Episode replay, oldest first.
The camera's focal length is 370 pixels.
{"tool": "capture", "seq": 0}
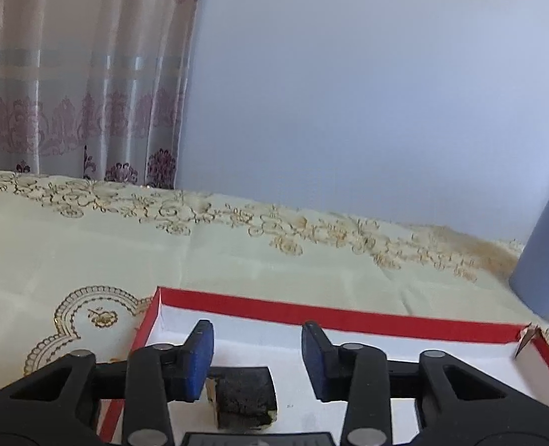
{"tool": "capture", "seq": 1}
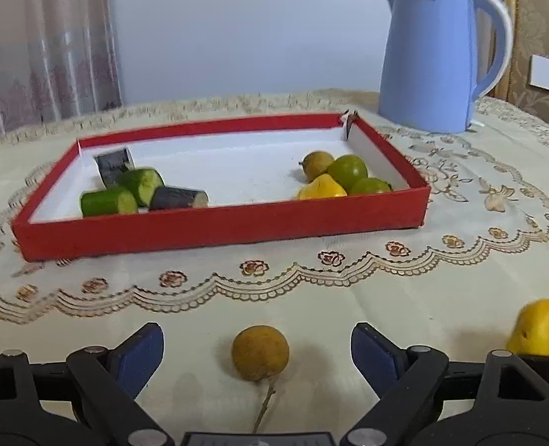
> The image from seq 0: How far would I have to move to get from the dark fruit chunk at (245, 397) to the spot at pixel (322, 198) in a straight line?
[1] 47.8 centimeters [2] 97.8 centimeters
2
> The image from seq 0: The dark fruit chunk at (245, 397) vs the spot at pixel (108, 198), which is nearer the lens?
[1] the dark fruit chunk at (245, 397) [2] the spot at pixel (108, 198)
1
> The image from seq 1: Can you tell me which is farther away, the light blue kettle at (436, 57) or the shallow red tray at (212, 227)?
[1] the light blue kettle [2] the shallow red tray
1
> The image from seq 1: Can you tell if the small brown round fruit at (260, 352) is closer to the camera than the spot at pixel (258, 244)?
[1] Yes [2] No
1
